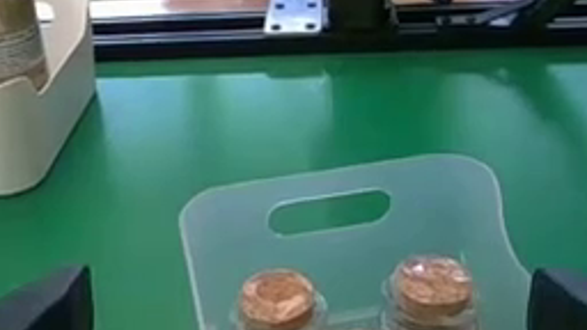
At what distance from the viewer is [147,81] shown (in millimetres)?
622

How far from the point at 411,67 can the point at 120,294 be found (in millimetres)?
335

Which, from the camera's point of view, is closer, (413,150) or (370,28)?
(413,150)

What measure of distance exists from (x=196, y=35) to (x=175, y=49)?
2.3cm

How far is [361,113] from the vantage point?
0.565 m

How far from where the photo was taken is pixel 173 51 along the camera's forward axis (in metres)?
0.661

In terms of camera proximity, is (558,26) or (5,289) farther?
(558,26)

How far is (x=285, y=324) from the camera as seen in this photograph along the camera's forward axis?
11.14 inches

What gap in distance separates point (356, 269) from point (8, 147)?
24.4 cm

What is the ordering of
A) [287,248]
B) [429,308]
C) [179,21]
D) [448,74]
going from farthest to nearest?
[179,21]
[448,74]
[287,248]
[429,308]

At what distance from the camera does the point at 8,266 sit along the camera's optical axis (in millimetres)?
416

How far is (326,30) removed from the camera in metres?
0.658

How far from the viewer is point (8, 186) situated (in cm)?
47.1

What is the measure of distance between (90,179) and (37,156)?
3.8 cm

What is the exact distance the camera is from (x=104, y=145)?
0.533 metres

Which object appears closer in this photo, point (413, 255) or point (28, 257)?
point (413, 255)

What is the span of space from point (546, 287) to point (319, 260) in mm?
237

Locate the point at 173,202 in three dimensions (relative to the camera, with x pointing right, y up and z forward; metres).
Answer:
(-0.078, -0.024, 0.469)

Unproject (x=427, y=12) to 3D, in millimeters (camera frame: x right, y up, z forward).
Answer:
(119, 137, 684)

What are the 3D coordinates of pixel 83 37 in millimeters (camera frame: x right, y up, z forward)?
(-159, 96, 549)

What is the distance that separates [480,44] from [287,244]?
1.290ft

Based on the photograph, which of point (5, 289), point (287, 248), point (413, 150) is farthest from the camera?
point (413, 150)

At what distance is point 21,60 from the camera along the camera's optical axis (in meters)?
0.494
